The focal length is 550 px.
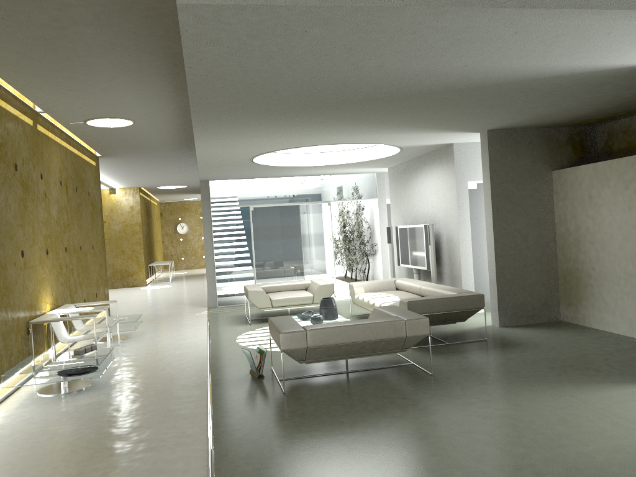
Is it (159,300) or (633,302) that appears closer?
(633,302)

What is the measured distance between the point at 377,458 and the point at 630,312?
4.38m

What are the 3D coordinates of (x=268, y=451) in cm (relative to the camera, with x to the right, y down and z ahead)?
(-34, 147, 379)

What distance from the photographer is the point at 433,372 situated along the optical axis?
5509mm

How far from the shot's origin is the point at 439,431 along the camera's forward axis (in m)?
3.94

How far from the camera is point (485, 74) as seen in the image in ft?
15.1

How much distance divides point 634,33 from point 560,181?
13.0ft

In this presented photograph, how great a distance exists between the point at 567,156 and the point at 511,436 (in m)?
5.19

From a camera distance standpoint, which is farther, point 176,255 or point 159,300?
point 176,255

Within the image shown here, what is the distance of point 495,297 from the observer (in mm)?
7591

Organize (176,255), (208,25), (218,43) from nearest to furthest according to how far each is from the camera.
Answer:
1. (208,25)
2. (218,43)
3. (176,255)

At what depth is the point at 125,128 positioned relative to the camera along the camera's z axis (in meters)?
8.70

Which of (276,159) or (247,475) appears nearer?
(247,475)

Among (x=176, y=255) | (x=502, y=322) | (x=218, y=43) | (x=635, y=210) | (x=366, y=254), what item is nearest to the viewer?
(x=218, y=43)

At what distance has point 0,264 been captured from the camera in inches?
223

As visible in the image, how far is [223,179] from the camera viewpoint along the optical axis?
38.5 ft

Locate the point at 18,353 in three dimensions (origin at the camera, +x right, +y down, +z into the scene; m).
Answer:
(-3.26, 1.26, 6.01)

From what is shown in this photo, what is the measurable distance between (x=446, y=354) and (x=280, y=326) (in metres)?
2.04

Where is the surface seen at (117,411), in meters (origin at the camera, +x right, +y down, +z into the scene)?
(-1.79, 1.55, 4.92)

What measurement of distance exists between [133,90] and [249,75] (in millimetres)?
2983

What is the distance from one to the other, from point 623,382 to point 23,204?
658 centimetres

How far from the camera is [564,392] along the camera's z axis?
4614mm

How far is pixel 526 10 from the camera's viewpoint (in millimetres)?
3230
